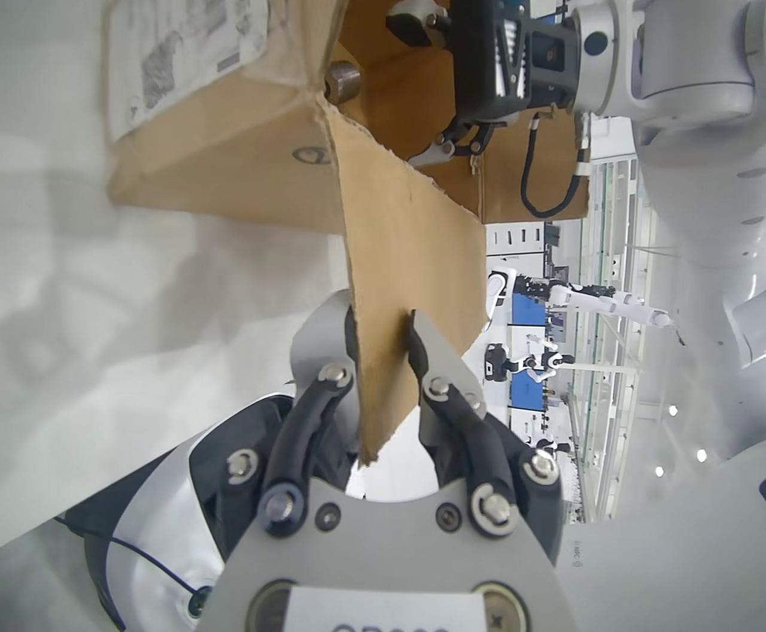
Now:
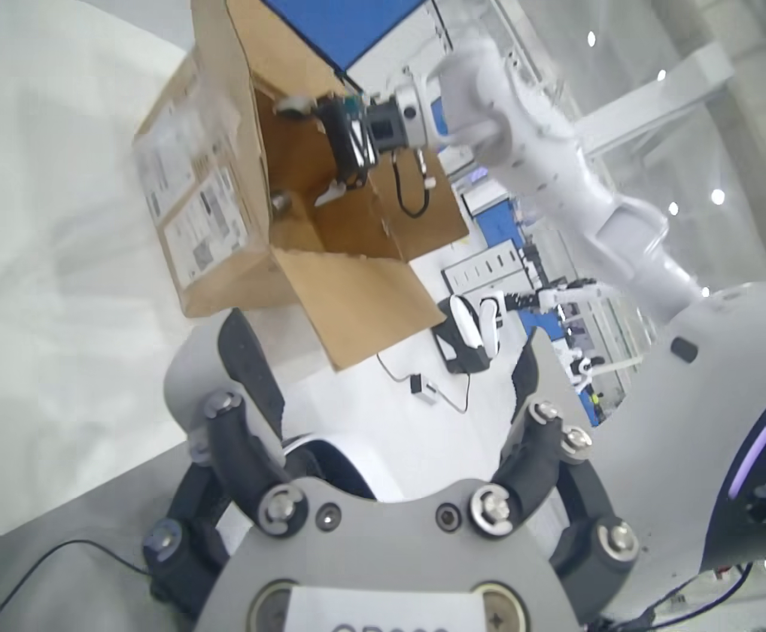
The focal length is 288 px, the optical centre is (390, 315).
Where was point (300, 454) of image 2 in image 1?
[263, 404]
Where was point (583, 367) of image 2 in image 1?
[552, 361]
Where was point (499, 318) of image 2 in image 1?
[502, 296]
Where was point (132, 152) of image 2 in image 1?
out of view
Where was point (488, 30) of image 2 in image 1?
out of view
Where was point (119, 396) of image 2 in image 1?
out of view
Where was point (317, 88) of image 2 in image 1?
out of view
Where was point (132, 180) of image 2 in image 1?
out of view
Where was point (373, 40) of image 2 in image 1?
out of view
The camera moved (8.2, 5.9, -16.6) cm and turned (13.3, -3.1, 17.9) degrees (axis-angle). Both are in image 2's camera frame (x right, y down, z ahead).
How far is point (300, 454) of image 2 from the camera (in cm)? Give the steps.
In image 1: (263, 404)
Lens distortion: small
Corrected for the turn = (263, 404) rotated by (-13.3, 3.1, -17.9) degrees = (314, 518)
Shift in y = 518 - 454 = 64 px
Pixels from centre = 518 - 315 = 203 px
Depth = (focal length × move down - pixels from centre × move ahead) / shift = (288 × 5.9 - 203 × (-16.6)) / 64 = (1699.2 - (-3369.8)) / 64 = 5069 / 64 = 79.2 cm
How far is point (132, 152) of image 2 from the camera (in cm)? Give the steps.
In image 1: out of view, so can't triangulate
Depth ≈ 33.1 cm
